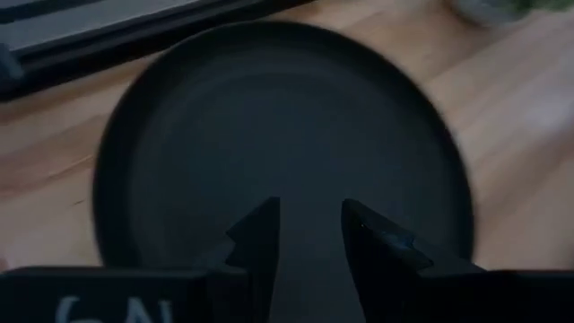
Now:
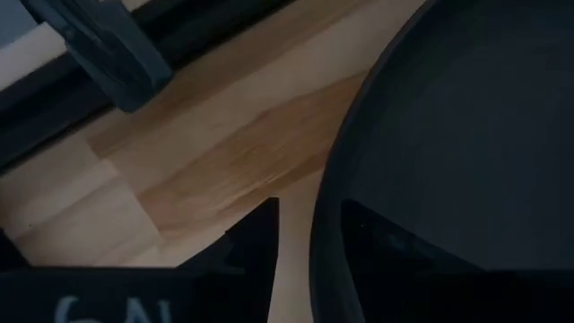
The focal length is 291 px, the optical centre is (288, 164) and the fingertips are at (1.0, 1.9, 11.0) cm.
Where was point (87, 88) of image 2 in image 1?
out of view
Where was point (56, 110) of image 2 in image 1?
out of view
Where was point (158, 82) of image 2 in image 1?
[14, 79]
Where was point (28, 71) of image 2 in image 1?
out of view
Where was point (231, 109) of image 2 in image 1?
[72, 114]
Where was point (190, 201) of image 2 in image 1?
[26, 170]
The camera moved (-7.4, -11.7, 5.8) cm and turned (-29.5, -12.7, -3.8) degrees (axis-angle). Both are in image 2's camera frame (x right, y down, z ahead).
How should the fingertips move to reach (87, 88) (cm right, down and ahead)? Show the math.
Match in image 1: out of view, so can't triangulate
Depth: about 10.7 cm
Right of the camera = (x - centre x) * depth / focal length = (87 - 288) * 10.7 / 291 = -7.4 cm
Down from the camera = (y - centre y) * depth / focal length = (88 - 164) * 10.7 / 291 = -2.8 cm
Offset = (right, down, depth) - fingertips = (-7.4, -2.8, 10.7) - (1.0, 1.9, 11.0) = (-8.4, -4.7, -0.3) cm
Would the fingertips close on that exact spot? no
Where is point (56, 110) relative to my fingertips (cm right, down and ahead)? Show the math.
Match in image 1: out of view, so can't triangulate
Depth: about 10.8 cm
Right of the camera = (x - centre x) * depth / focal length = (56 - 288) * 10.8 / 291 = -8.6 cm
Down from the camera = (y - centre y) * depth / focal length = (110 - 164) * 10.8 / 291 = -2.0 cm
Offset = (right, down, depth) - fingertips = (-8.6, -2.0, 10.8) - (1.0, 1.9, 11.0) = (-9.6, -3.9, -0.2) cm
Would the fingertips close on that exact spot? no
